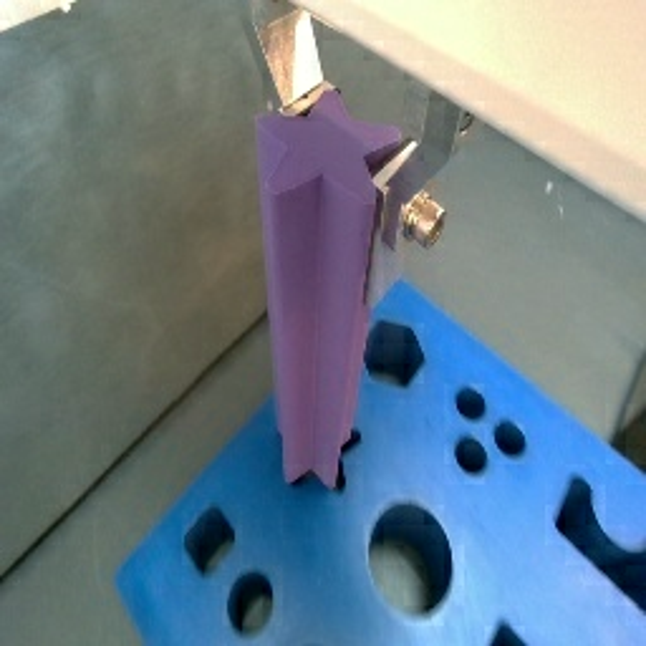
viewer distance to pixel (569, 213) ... 409 millimetres.
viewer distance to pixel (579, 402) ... 303 millimetres.
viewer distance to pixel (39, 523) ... 248 millimetres.
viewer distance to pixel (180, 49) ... 293 millimetres.
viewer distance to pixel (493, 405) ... 245 millimetres.
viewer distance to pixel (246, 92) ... 322 millimetres.
